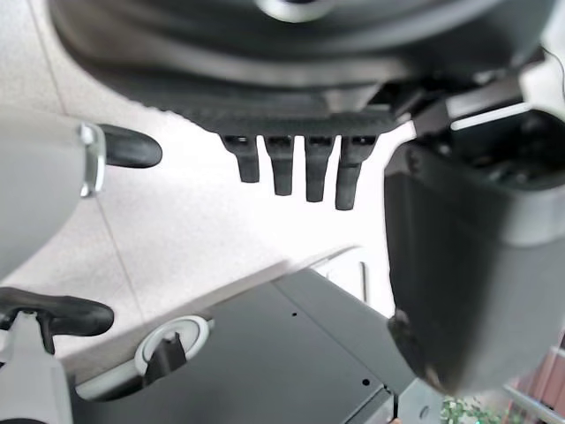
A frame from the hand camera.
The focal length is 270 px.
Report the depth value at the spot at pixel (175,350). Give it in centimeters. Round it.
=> 48 cm, roughly.
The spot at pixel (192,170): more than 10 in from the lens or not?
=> yep
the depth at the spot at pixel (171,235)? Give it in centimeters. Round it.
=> Estimated at 53 cm.
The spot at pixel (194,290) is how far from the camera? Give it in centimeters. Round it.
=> It's 58 cm away.
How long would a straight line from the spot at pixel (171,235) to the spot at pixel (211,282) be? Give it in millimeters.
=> I get 136 mm.
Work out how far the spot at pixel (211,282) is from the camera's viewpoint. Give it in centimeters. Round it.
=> About 59 cm from the camera.
